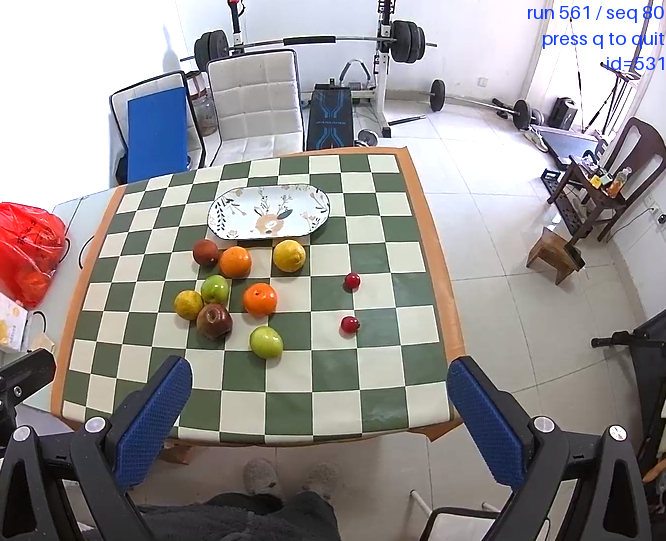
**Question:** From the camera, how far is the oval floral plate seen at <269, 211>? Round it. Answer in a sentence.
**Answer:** The z-distance from the camera to the oval floral plate seen at <269, 211> is 69 cm.

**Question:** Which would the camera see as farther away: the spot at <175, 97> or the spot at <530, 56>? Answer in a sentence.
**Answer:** Of the spot at <175, 97> and the spot at <530, 56>, the one sitting further away is the spot at <530, 56>.

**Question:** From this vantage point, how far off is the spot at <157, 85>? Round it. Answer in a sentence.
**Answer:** The estimated depth of the spot at <157, 85> from the camera is 102 cm.

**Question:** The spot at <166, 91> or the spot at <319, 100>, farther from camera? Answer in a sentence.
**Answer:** Between the spot at <319, 100> and the spot at <166, 91>, the one that lies farther from the camera is the spot at <319, 100>.

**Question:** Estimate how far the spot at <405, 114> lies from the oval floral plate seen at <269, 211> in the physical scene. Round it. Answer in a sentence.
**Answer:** Measured point to point, the oval floral plate seen at <269, 211> and the spot at <405, 114> are 200 cm apart.

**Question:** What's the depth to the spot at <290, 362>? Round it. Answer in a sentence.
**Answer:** The distance from the camera to the spot at <290, 362> is 52 cm.

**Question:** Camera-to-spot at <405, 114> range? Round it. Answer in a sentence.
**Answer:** The distance from the camera to the spot at <405, 114> is 218 cm.

